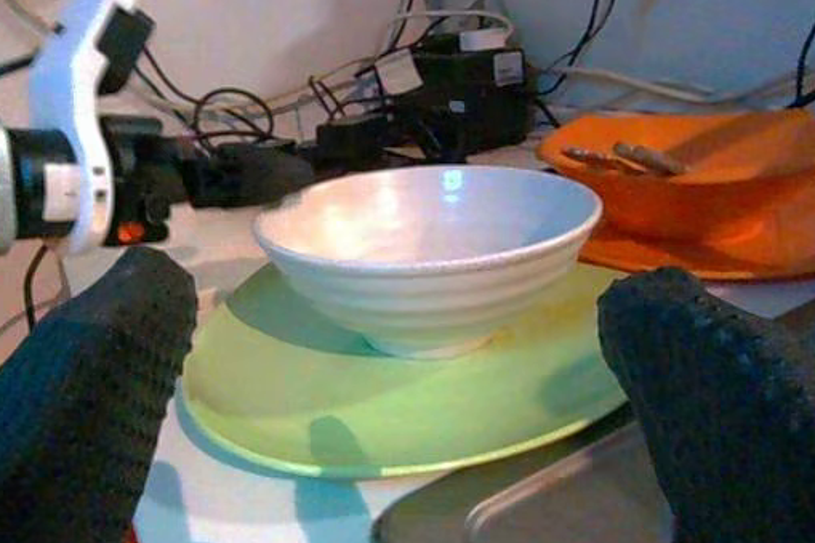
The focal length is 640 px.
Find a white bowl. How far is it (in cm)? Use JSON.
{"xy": [367, 239], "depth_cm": 35.5}
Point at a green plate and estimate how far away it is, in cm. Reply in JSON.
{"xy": [285, 386], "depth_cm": 28.4}
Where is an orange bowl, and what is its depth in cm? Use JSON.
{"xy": [719, 154], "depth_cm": 44.8}
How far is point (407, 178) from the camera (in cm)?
36.5
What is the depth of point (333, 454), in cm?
23.6
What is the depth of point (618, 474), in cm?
21.9
